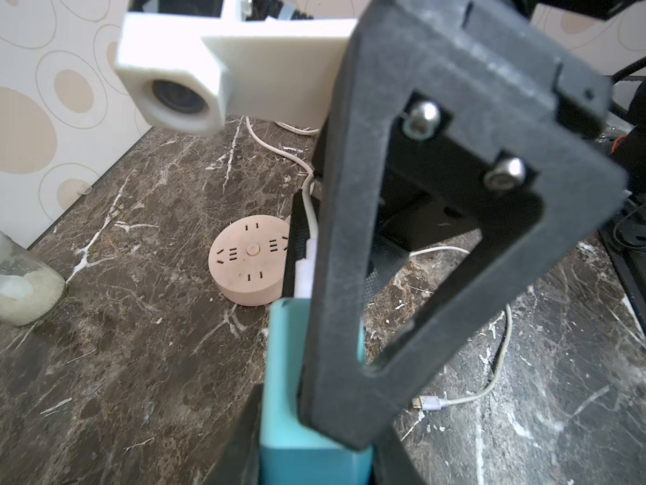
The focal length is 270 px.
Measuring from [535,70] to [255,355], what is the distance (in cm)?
26.8

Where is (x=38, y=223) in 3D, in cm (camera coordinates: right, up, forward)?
(-43.4, 2.7, 39.5)

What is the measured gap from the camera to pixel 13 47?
0.348 meters

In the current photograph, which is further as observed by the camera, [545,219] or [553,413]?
[553,413]

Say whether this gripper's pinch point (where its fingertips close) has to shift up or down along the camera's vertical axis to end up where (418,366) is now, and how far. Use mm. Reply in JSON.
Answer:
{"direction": "up", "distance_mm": 25}

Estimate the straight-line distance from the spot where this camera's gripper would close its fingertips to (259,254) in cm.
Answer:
21.4

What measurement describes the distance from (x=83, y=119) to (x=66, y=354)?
372 millimetres

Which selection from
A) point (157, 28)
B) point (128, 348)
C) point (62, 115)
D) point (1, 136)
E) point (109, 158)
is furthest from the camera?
point (109, 158)

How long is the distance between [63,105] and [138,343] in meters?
0.396

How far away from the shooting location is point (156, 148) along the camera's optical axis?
1.580ft

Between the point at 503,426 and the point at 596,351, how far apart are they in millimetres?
116

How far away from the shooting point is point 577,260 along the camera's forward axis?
311 millimetres

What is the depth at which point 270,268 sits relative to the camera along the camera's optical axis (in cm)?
28.4

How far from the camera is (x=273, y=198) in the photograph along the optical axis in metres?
0.389

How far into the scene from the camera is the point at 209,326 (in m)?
0.280

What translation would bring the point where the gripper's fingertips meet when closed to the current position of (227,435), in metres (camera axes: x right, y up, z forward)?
(-0.076, -0.101, 0.130)

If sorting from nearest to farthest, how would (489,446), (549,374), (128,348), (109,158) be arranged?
(489,446) → (549,374) → (128,348) → (109,158)

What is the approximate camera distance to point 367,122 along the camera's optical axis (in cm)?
5.4

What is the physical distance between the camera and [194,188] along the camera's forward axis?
412 millimetres

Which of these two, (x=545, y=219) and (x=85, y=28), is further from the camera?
(x=85, y=28)

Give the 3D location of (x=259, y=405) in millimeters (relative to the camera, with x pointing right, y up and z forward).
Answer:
(-19, -45, 80)

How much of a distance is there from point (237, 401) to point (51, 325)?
23.5cm

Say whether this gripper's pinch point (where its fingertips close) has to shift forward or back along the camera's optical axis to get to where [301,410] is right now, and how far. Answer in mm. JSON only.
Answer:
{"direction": "back", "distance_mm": 37}

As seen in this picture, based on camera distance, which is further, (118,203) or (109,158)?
(109,158)

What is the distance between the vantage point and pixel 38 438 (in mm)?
227

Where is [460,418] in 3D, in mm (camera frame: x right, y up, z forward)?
(112, -134, 227)

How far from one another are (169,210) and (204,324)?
189 millimetres
